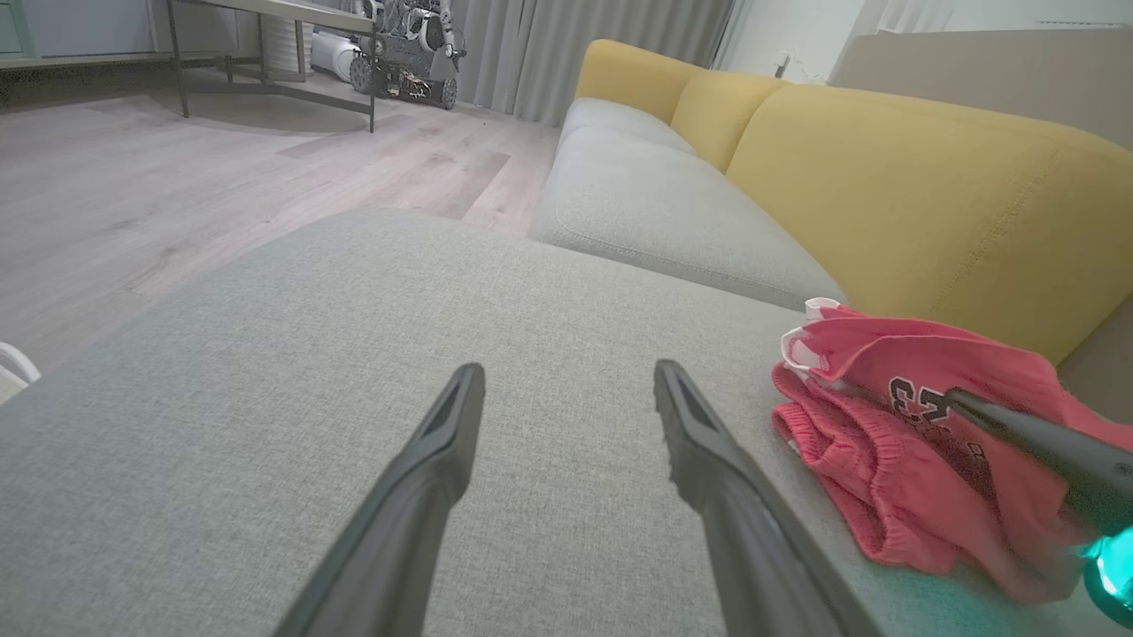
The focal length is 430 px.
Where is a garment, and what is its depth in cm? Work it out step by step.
Location: (894, 442)
Edge pixels: (901, 565), (977, 334)
Span in the image = √((977 − 901)² + (565 − 334)²) = 243 px
True span ≈ 12.6 cm
Distance from the camera = focal length × true span ÷ span in the image = 430 × 12.6 ÷ 243 = 22.3 cm
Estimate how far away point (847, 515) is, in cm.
24.4
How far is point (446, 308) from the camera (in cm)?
32.9
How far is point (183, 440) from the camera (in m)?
0.202
